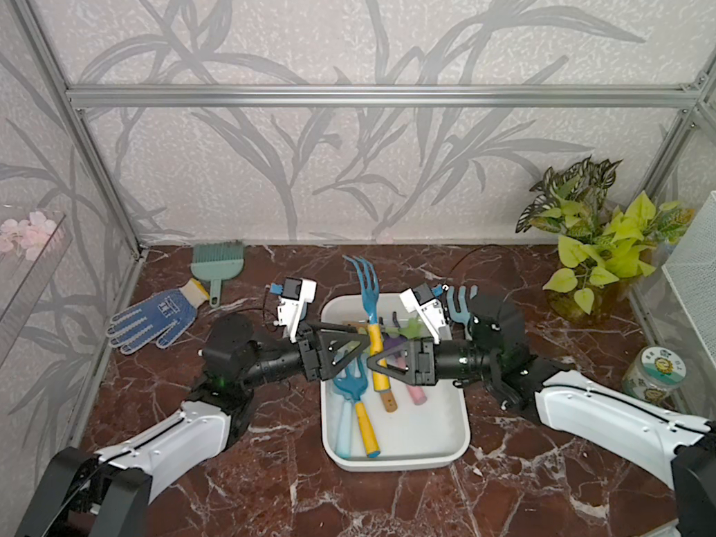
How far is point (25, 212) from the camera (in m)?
0.775
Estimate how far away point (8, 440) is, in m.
0.838
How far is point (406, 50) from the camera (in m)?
0.921
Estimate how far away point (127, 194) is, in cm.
115.4
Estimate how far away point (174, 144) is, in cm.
106.0
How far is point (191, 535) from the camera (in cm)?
81.9
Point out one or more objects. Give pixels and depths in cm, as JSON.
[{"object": "blue dotted work glove", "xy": [170, 312], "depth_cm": 109.9}, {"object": "pink artificial flowers", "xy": [36, 236], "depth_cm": 76.9}, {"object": "potted green plant", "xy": [605, 246], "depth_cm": 90.2}]
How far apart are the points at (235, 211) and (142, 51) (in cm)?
39.5
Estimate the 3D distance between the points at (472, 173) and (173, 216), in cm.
70.2
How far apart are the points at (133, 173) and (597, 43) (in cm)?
96.1
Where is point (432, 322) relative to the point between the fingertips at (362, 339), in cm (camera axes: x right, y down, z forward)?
10.0, -2.6, -2.2
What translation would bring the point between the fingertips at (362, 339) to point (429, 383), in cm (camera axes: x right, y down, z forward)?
8.9, 5.3, -6.8
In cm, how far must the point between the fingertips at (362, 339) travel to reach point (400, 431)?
25.8
